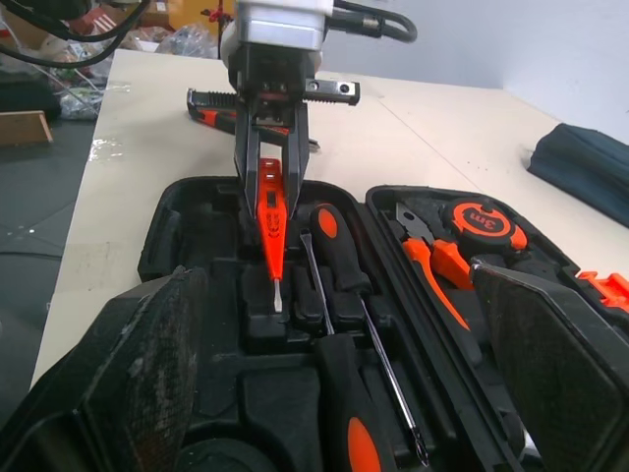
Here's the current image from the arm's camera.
Operator: What's the distance from my viewpoint to the point at x=300, y=289?
Robot: 9 inches
Operator: From this vantage point, how far off is the point at x=281, y=196?
Robot: 10 inches
Operator: How far does the camera sit from the point at x=336, y=210?
Robot: 11 inches
Operator: What's the camera's distance to the point at x=401, y=216?
Robot: 12 inches
Operator: is the point at x=255, y=374 closer than 4 inches to the camera
Write 1 for yes and 0 for no.
Robot: 0
